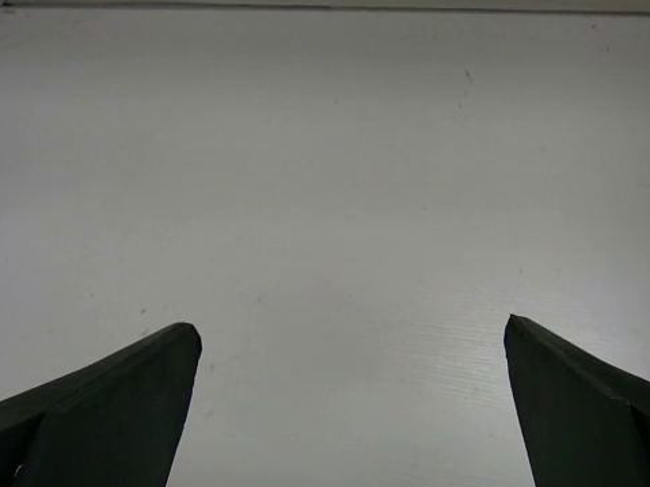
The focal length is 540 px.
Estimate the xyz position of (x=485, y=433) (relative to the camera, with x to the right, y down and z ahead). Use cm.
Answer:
(13.9, 16.6, 45.1)

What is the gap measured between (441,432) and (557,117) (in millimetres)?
383

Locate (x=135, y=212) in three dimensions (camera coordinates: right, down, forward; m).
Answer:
(-0.226, -0.037, 0.662)

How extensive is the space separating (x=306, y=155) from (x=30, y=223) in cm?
35.1

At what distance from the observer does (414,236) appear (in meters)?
0.56

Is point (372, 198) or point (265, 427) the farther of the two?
point (372, 198)

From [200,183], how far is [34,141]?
10.72 inches

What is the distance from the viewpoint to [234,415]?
50.8 cm

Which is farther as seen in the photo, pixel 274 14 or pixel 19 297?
pixel 274 14

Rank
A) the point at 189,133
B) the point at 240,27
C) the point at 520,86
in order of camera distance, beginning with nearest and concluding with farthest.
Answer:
the point at 520,86 → the point at 189,133 → the point at 240,27

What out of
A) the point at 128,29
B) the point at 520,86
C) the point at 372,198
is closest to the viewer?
the point at 372,198

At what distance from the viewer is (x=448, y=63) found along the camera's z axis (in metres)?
0.68

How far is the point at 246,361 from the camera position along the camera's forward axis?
1.750 ft

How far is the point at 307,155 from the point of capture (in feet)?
2.14

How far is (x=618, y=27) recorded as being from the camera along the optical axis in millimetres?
656

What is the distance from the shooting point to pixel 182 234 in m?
0.63

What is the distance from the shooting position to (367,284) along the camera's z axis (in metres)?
0.55

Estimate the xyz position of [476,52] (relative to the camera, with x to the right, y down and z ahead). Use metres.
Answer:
(0.196, -0.247, 0.683)

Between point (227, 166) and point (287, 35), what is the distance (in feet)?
0.77

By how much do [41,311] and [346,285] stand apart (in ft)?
1.13

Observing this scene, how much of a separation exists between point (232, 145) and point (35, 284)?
27.8cm

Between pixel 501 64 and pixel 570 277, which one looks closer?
pixel 570 277

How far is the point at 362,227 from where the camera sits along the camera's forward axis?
1.916 ft
